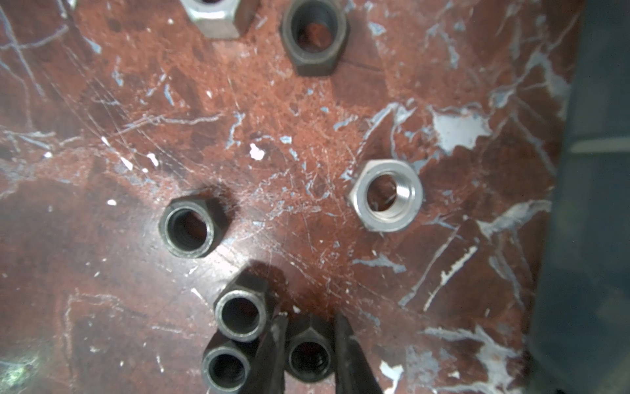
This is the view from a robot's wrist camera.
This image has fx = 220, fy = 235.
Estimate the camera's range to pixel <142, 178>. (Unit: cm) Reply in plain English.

Looking through the camera, pixel <142, 178> is about 9.1 cm away.

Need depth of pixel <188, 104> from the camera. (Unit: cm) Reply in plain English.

The distance from the camera to pixel <188, 104> comes out to 8.7 cm.

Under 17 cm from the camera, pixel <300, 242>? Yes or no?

Yes

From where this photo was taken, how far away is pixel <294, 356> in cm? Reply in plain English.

The distance from the camera to pixel <294, 356> comes out to 9.1 cm.

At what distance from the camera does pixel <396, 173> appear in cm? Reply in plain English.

The depth of pixel <396, 173> is 7.7 cm.

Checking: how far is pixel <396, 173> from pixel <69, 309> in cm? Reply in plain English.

Between pixel <396, 173> and pixel <69, 309>, the distance is 15.2 cm.

